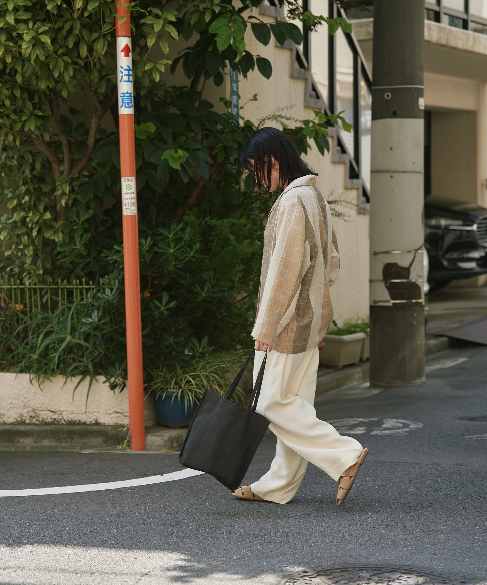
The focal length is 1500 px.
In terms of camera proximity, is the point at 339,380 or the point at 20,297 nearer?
the point at 20,297

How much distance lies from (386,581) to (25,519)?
2385mm

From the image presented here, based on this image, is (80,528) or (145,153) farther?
(145,153)

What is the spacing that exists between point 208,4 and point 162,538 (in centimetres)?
440

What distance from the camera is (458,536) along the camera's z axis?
6.88 metres

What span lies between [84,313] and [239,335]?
200cm

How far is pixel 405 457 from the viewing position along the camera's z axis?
9.62m

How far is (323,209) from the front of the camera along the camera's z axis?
762cm

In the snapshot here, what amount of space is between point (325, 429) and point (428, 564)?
4.27 feet

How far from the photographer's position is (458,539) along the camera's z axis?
6.81 metres

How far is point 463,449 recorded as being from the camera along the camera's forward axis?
9.90 metres

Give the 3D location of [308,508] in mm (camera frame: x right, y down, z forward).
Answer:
(339, 1124, 7810)

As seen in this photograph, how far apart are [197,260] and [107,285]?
3.24 ft

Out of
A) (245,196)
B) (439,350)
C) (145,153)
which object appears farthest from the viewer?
(439,350)

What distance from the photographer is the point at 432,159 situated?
34.0 metres

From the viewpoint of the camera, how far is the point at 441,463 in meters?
9.28

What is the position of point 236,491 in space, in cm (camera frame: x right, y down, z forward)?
(-4, 107, 808)

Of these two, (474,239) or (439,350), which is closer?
(439,350)

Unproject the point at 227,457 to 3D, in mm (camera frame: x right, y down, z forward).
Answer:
(-79, 805, 7308)

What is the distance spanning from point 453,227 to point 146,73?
1549cm

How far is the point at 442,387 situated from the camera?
14.0m

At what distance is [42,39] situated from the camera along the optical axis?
32.5ft

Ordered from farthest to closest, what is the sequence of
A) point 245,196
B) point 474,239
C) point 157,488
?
point 474,239, point 245,196, point 157,488
